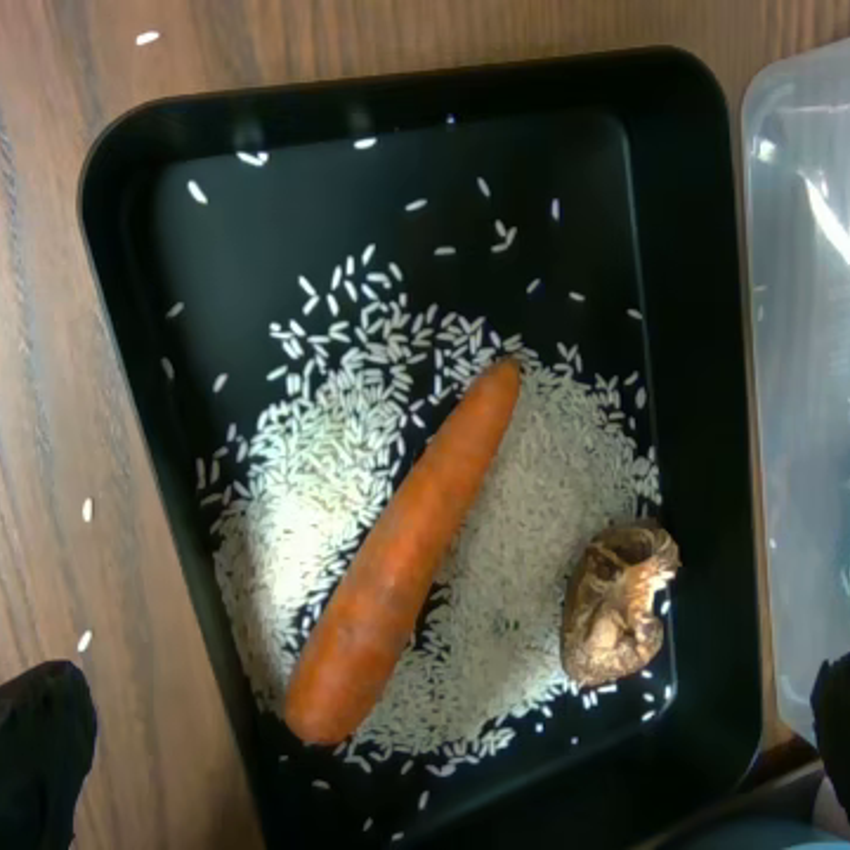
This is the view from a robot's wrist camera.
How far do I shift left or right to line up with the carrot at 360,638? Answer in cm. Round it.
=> From here, 3 centimeters left.
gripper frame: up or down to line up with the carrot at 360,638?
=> You'd move down.
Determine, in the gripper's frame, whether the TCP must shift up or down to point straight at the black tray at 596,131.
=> Move the gripper up.
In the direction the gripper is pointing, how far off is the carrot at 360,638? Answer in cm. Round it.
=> 11 centimeters or so.
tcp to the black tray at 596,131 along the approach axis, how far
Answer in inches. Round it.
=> That'd be 8 inches.
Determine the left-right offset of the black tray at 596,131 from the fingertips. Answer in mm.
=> About 47 millimeters right.
